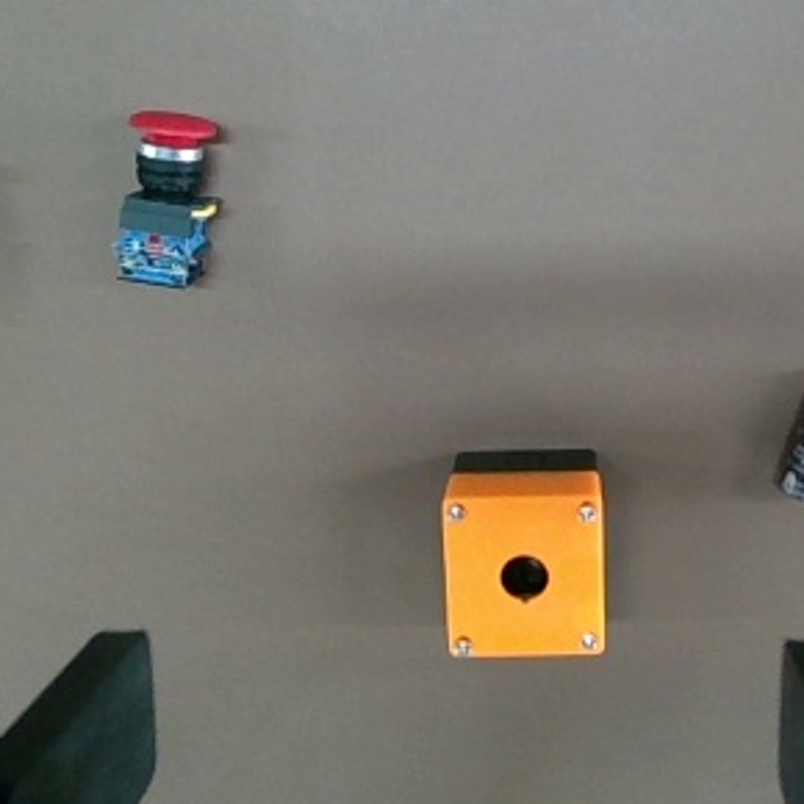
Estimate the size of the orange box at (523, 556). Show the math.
Physical size ≈ 9.4 cm
Endpoints: (521, 454), (526, 656)
Size in pixels = √((526 - 521)² + (656 - 454)²) = 202 px
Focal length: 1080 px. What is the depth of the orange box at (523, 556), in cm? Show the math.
Depth = focal length · physical size / size in pixels = 1080 · 9.4 / 202 = 50.3 cm
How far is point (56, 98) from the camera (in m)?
0.51
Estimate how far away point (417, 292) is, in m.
0.53
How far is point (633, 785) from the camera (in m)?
0.58
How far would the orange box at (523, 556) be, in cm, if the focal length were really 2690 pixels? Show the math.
Depth = focal length · physical size / size in pixels = 2690 · 9.4 / 202 = 125.2 cm
